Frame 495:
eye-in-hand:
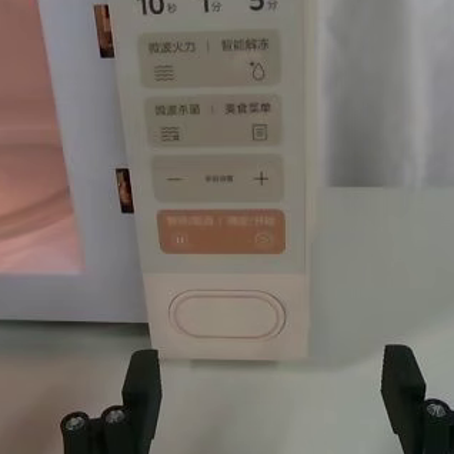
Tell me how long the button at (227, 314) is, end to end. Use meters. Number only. 0.057
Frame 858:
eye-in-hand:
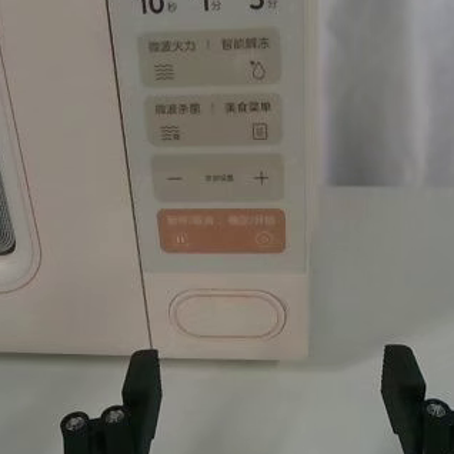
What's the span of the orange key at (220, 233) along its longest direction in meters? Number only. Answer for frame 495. 0.058
